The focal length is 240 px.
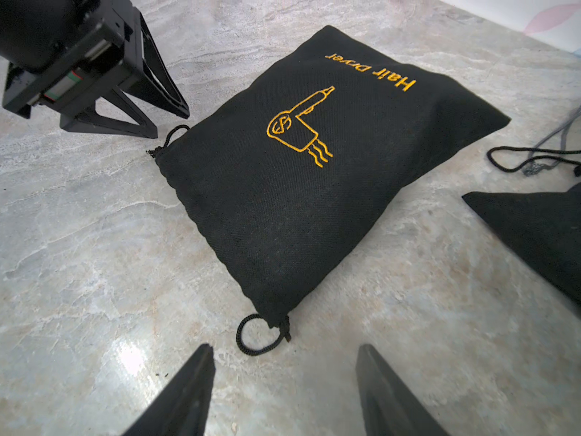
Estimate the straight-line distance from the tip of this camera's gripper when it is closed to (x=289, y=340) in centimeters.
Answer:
10.7

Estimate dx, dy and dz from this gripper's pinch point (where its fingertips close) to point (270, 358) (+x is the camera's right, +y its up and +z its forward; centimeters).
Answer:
(-1.6, -5.1, 9.5)

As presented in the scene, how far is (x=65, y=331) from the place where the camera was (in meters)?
0.20

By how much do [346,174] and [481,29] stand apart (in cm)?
40.1

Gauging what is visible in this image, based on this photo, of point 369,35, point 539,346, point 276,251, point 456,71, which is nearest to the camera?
point 276,251

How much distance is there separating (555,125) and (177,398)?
440 millimetres

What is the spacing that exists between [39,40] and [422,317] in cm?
30.8

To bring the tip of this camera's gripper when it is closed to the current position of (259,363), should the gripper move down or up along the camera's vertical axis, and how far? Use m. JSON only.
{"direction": "down", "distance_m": 0.054}

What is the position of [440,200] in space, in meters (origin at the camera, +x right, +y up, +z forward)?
(0.153, 0.017, 0.252)

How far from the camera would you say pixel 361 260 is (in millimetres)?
225

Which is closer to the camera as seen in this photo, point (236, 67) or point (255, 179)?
point (255, 179)

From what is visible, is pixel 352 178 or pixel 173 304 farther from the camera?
pixel 173 304

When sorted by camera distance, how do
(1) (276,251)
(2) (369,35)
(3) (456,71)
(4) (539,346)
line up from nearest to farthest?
(1) (276,251) → (4) (539,346) → (3) (456,71) → (2) (369,35)

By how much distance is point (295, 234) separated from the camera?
17.7cm

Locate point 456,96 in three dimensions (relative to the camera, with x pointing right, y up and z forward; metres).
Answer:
(0.129, 0.088, 0.192)

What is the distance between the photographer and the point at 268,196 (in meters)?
0.19

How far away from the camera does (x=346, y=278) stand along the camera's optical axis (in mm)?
218

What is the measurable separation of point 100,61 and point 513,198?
0.34 meters

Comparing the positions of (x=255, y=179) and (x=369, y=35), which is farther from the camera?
(x=369, y=35)

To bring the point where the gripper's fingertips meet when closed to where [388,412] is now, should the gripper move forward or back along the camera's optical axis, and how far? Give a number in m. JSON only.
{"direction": "back", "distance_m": 0.027}

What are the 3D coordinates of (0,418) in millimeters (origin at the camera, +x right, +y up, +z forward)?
(-210, -136, 174)

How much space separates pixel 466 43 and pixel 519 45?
76mm

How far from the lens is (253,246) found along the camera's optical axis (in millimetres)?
179

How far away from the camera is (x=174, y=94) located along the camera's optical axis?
231mm

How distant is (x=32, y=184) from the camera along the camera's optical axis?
0.26 metres

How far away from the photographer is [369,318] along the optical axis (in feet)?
0.67

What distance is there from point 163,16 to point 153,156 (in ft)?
0.93
